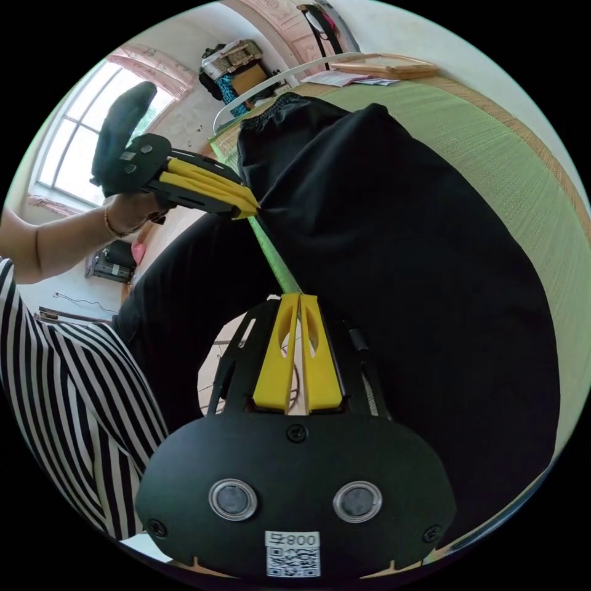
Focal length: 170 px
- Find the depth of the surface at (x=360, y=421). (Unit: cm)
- 4.7 cm.
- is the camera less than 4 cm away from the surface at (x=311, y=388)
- Nope.
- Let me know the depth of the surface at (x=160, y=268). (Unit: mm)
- 255 mm.
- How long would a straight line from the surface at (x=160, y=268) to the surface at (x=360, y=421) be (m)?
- 0.357 m.
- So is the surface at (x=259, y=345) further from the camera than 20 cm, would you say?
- Nope.
